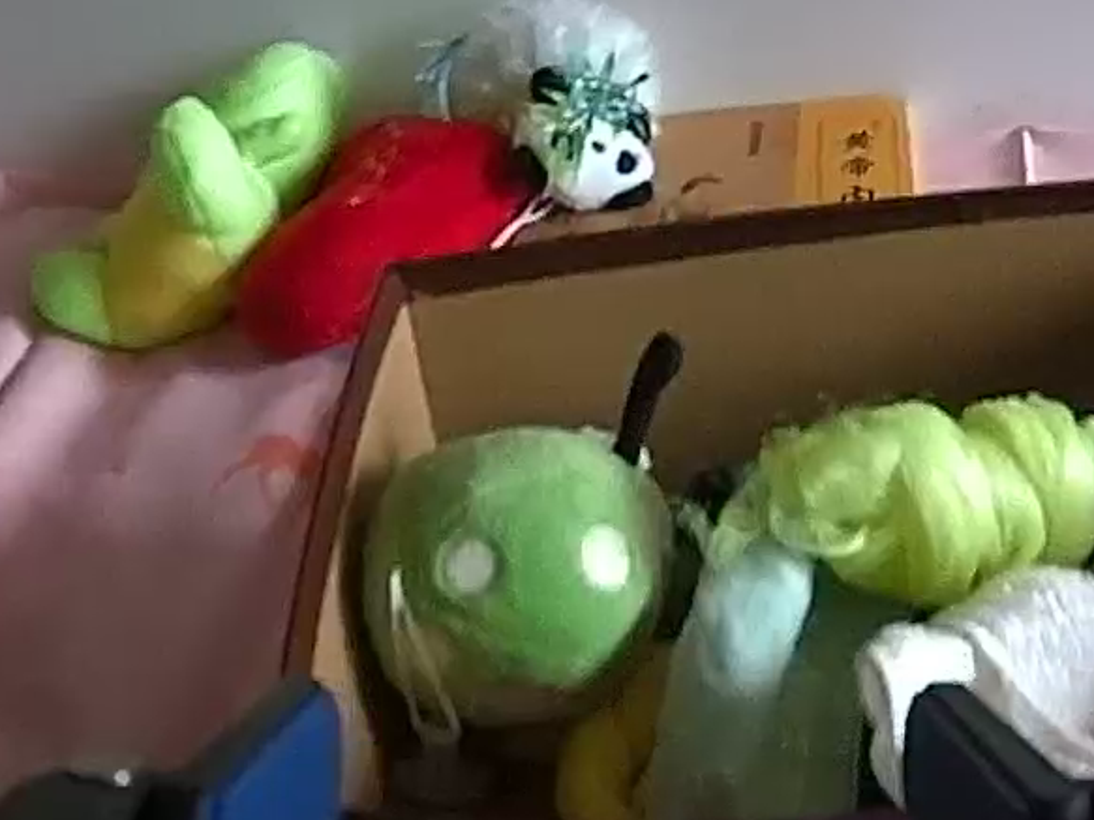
If every pixel's x is replaced by the image width minus x, which side of the round green plush @ (520, 577) does the white roll land on, right or left? Left
Splitting the picture with one vertical line so the white roll and the round green plush @ (520, 577) land on different sides, which side gets the white roll: right or left? Right
If the gripper traveled in a straight line from the camera to each object, which trip would be longer, the white roll or the lime plush @ (201, 211)? The lime plush
